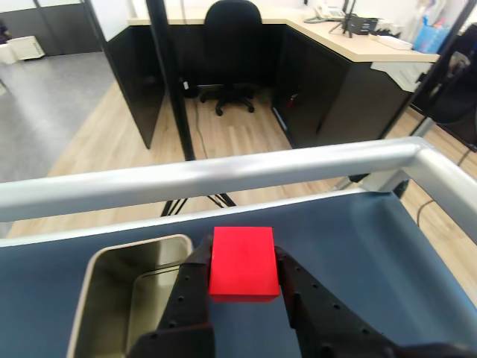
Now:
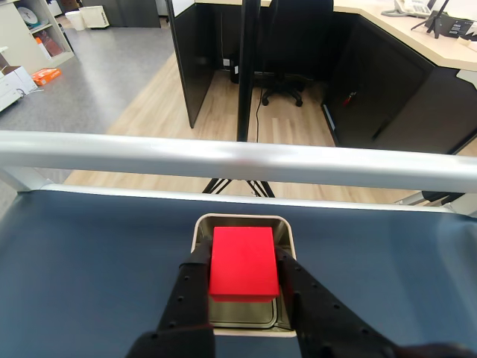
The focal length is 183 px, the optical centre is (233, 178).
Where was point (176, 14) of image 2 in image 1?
[108, 39]
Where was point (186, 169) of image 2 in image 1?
[100, 205]
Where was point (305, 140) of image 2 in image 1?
[262, 143]
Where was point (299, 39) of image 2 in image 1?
[237, 52]
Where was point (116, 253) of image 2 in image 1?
[39, 310]
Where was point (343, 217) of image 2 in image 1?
[275, 217]
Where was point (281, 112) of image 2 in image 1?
[236, 120]
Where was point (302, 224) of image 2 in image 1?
hidden
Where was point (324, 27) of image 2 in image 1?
[257, 39]
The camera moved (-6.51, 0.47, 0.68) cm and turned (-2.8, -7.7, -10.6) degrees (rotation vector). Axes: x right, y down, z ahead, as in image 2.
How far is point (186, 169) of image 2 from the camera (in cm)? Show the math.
Match in image 1: (100, 205)
Lens distortion: small
With the camera's turn undone = (100, 205) rotated by (2.8, 7.7, 10.6) degrees = (133, 174)
Parallax in x = 133 − 186 = -53 px
Pixels from centre = 133 − 233 = -100 px
Depth = (focal length × move right − pixels from centre × move ahead) ÷ parallax = (183 × (-6.51) − (-100) × 0.68) ÷ (-53) = (-1191.33 − (-68)) ÷ (-53) = -1123.33 ÷ (-53) = 21.2 cm
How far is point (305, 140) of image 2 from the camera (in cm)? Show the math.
Match in image 1: (262, 143)
Lens distortion: small
With the camera's turn undone = (262, 143) rotated by (2.8, 7.7, 10.6) degrees = (295, 141)
Parallax in x = 295 − 305 = -10 px
Pixels from centre = 295 − 233 = 62 px
Depth = (focal length × move right − pixels from centre × move ahead) ÷ parallax = (183 × (-6.51) − 62 × 0.68) ÷ (-10) = (-1191.33 − 42.16) ÷ (-10) = -1233.49 ÷ (-10) = 123.3 cm
